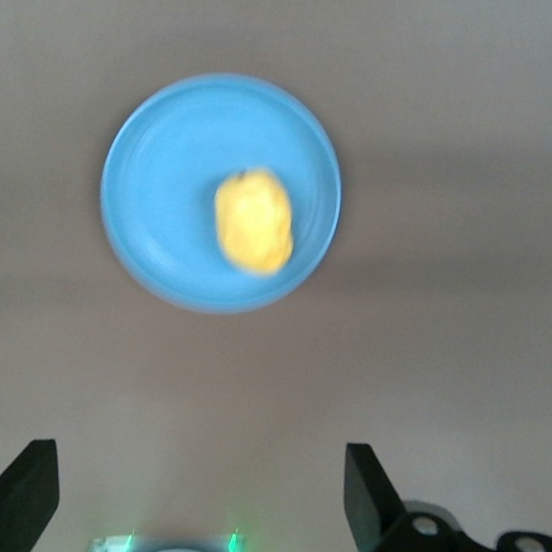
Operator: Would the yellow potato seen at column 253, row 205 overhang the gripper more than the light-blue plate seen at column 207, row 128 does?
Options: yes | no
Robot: no
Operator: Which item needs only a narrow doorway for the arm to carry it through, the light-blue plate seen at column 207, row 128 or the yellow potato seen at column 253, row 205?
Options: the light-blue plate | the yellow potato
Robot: the yellow potato
